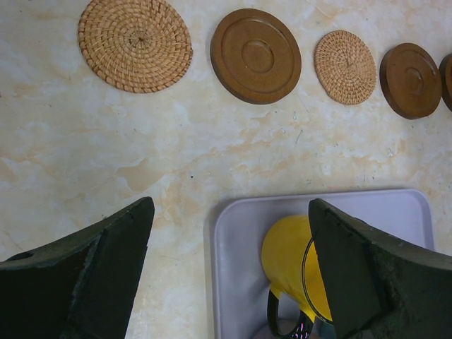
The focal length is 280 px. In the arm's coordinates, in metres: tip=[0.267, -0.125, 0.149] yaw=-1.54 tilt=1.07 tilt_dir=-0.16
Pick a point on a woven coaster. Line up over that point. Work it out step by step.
Woven coaster: pixel (135, 44)
Spot straight below the gripper: (189, 210)
Error right in the image: about -0.059 m
Error up in the image: about 0.163 m
Image right, in the arm's axes = (cos(yaw), sin(yaw)) = (cos(-1.54), sin(-1.54)) = (0.031, -1.000)
Image up, in the arm's axes = (-sin(yaw), cos(yaw)) = (1.000, 0.031)
Move = error right * image right + error up * image up = -0.059 * (0.031, -1.000) + 0.163 * (1.000, 0.031) = (0.161, 0.064) m
Goal = tip + move = (0.267, -0.125) + (0.161, 0.064) = (0.428, -0.061) m
Length of the move = sqrt(0.161^2 + 0.064^2) = 0.173 m
Already lined up (within 0.02 m)? 0.173 >= 0.02, so no
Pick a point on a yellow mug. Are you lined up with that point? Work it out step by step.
Yellow mug: pixel (289, 254)
Spot straight below the gripper: (189, 210)
Error right in the image: about 0.079 m
Error up in the image: about -0.039 m
Image right, in the arm's axes = (cos(yaw), sin(yaw)) = (cos(-1.54), sin(-1.54)) = (0.031, -1.000)
Image up, in the arm's axes = (-sin(yaw), cos(yaw)) = (1.000, 0.031)
Move = error right * image right + error up * image up = 0.079 * (0.031, -1.000) + (-0.039) * (1.000, 0.031) = (-0.037, -0.080) m
Goal = tip + move = (0.267, -0.125) + (-0.037, -0.080) = (0.230, -0.205) m
Length of the move = sqrt((-0.037)^2 + (-0.080)^2) = 0.088 m
Lined up (within 0.02 m)? 0.088 >= 0.02, so no
